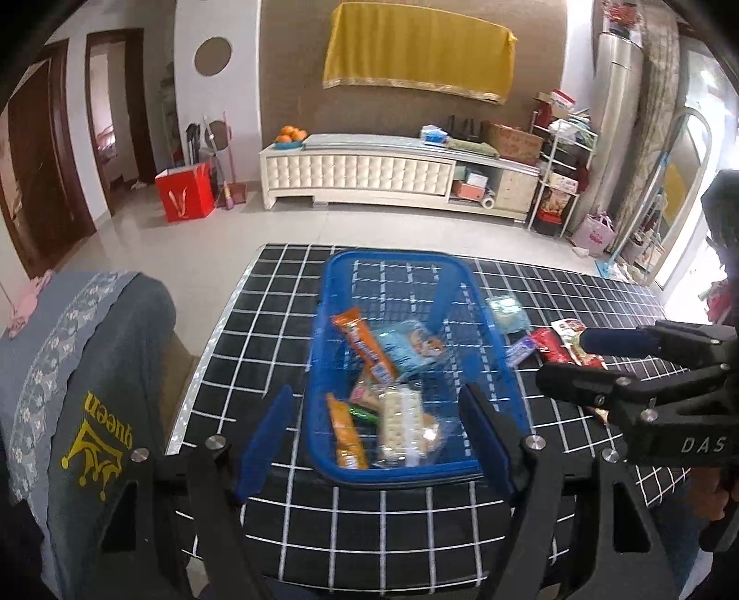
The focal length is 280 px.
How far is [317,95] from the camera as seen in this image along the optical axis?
143.1cm

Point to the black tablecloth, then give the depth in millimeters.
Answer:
[277,305], 452 millimeters

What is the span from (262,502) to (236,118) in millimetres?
2128

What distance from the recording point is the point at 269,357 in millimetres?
379

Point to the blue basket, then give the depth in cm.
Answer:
[455,273], 34.6 cm

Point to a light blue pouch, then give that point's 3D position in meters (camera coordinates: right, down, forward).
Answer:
[409, 346], at (0.044, 0.045, 0.347)

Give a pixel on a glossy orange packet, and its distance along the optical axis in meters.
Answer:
(347,434), 0.266 meters

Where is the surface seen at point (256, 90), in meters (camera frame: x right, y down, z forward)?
(-0.783, -1.467, 1.342)

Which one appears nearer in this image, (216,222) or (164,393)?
(164,393)

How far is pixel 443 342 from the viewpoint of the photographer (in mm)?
390

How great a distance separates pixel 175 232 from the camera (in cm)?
146.3

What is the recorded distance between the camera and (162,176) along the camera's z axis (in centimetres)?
130.1

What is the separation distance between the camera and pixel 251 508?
0.756ft

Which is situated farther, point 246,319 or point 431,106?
point 431,106

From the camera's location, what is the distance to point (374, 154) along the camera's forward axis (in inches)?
56.20

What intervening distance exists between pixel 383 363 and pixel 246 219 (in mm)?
1593

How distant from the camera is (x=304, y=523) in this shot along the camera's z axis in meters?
0.228

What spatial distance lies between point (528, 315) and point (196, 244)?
1622mm

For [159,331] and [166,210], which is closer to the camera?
[159,331]

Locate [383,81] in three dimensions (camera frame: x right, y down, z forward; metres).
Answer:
(0.056, -1.390, 1.308)

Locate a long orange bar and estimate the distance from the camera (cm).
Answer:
[365,344], 33.5 cm

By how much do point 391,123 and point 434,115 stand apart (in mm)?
289
